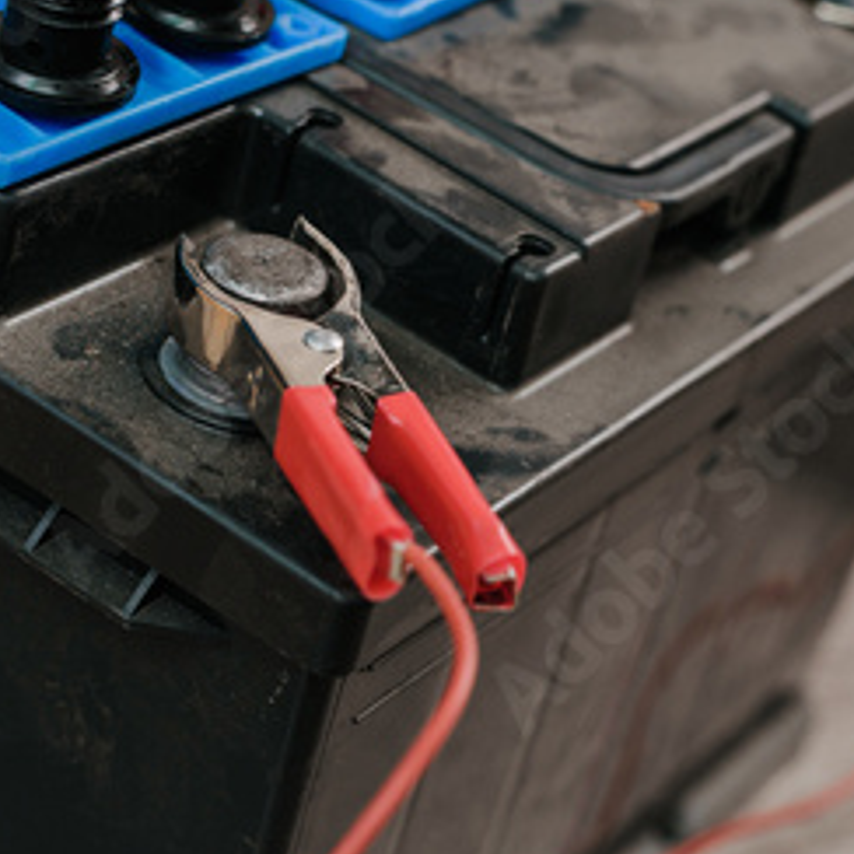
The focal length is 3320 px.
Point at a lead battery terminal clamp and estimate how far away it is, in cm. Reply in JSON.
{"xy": [337, 411], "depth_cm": 51.7}
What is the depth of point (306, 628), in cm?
50.7
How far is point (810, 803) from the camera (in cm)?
70.7
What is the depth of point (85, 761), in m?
0.54
